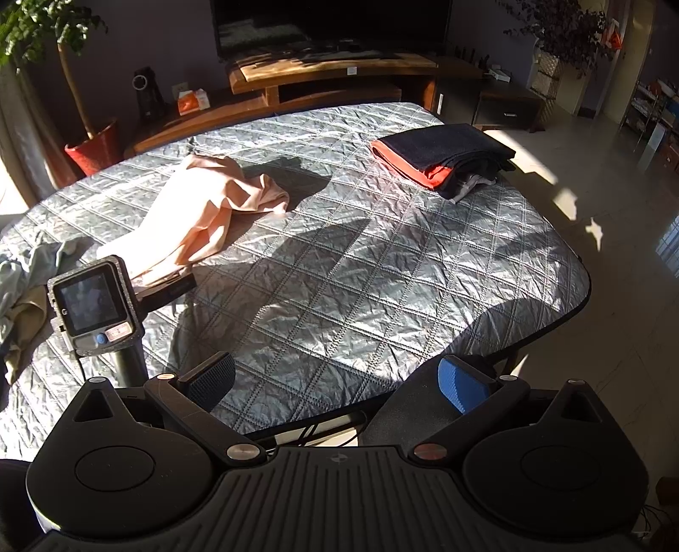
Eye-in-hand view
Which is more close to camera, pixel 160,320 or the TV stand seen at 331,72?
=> pixel 160,320
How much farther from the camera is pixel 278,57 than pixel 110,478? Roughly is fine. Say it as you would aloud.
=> forty-one inches
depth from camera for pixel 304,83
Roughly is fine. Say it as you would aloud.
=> forty-three inches
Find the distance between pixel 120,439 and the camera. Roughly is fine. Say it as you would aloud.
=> two inches
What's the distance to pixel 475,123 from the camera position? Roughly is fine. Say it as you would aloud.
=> fifty-seven inches
